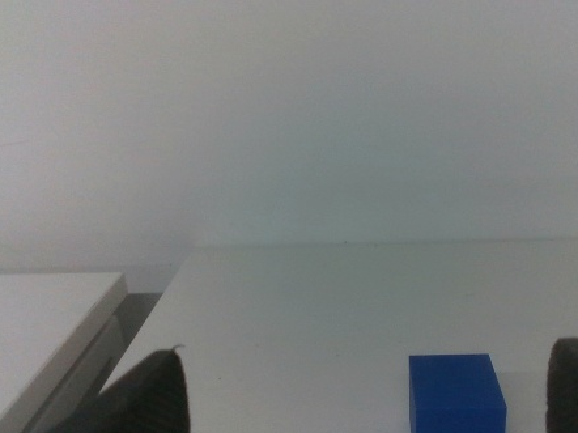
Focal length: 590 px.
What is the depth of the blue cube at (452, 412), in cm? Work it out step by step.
Physical size ≈ 5.0 cm
Opposite edges: (411, 412), (506, 412)
Apparent size = 506 - 411 = 95 px
Distance from the camera = focal length * physical size / apparent size = 590 * 5.0 / 95 = 31.1 cm
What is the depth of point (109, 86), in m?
0.59
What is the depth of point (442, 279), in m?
0.56
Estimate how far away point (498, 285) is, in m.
0.55
